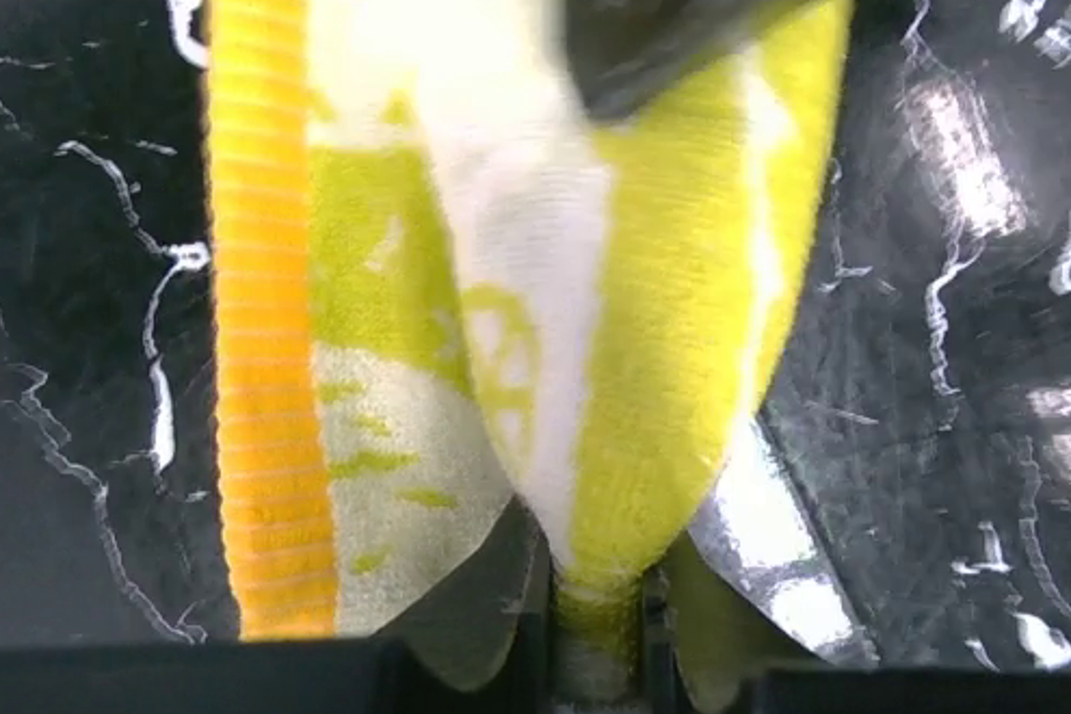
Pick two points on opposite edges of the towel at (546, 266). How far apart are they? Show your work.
Real size: about 8.9 cm
Edge pixels: (215, 249), (798, 280)
Size in pixels = sqrt((798 - 215)^2 + (280 - 249)^2) = 584 px
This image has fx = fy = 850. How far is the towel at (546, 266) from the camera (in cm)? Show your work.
Distance from the camera = focal length * real size / size in pixels = 850 * 8.9 / 584 = 13.0 cm
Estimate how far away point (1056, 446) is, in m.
0.164
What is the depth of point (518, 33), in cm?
11.8
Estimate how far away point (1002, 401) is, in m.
0.163
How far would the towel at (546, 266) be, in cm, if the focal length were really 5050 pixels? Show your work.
Distance from the camera = focal length * real size / size in pixels = 5050 * 8.9 / 584 = 77.0 cm
